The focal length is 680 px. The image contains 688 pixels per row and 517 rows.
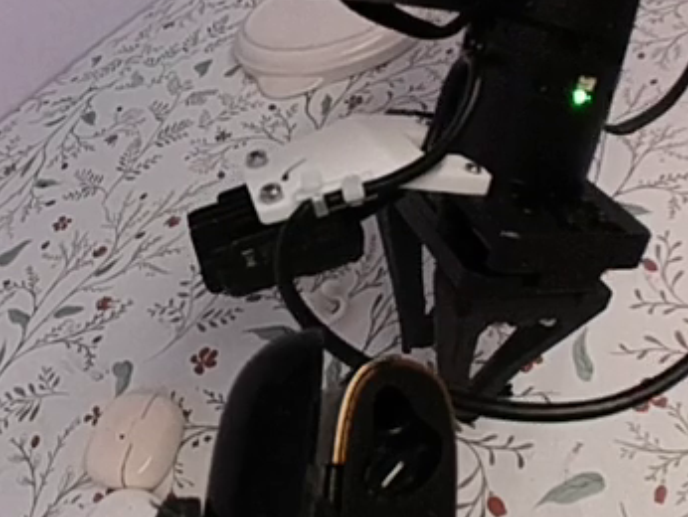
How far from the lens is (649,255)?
13.49 inches

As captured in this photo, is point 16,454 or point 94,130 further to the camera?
point 94,130

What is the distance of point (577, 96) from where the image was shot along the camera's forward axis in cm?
19.9

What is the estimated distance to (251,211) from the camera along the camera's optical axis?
0.204 m

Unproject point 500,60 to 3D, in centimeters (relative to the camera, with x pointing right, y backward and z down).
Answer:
(4.9, -20.0, -6.0)

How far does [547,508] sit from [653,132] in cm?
25.7

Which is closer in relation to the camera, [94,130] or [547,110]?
[547,110]

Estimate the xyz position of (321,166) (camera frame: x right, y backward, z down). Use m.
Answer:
(-0.007, -0.206, -0.028)

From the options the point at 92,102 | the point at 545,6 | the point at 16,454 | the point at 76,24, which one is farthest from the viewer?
the point at 76,24

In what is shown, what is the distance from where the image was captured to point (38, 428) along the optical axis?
1.143ft

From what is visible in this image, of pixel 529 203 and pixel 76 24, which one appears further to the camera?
pixel 76 24

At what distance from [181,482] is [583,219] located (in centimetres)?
21.7

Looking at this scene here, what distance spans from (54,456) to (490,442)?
22.3cm

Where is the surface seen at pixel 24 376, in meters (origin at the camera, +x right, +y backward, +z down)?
(-0.191, -0.378, 0.076)

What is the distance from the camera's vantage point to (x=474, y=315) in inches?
8.54

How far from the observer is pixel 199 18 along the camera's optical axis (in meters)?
0.699

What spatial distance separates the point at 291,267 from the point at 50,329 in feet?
0.860

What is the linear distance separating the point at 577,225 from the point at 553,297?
2.8cm

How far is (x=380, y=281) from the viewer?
0.376 metres

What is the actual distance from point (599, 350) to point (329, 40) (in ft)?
1.120

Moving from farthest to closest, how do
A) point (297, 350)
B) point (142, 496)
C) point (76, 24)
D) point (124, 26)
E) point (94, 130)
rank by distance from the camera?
point (124, 26) > point (76, 24) > point (94, 130) > point (142, 496) > point (297, 350)

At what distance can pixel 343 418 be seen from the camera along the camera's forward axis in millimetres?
105

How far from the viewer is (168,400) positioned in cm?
32.4
